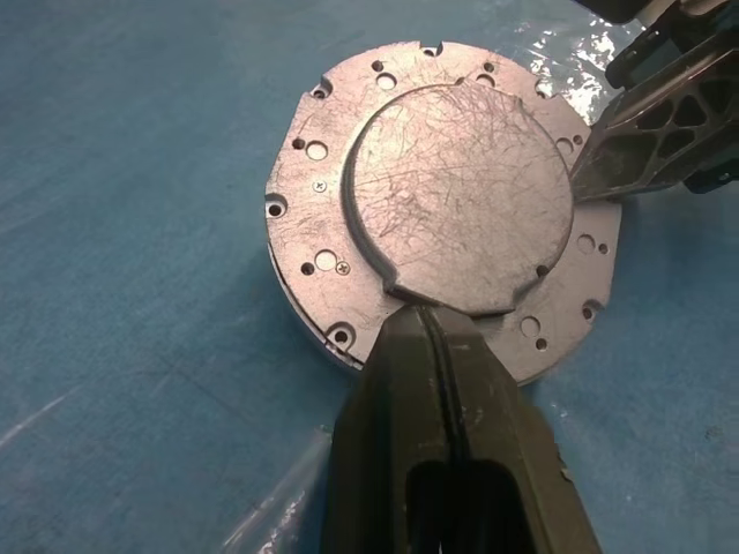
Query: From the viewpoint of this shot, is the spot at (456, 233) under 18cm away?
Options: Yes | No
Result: Yes
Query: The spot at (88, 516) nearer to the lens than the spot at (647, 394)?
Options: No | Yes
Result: Yes
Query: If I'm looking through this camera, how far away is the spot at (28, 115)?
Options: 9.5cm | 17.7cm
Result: 17.7cm
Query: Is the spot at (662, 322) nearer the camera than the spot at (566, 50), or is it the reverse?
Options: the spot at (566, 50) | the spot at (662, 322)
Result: the spot at (662, 322)
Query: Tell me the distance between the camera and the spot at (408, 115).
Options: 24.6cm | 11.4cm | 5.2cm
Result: 11.4cm
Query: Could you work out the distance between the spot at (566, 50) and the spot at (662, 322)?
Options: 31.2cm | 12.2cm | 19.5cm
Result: 19.5cm
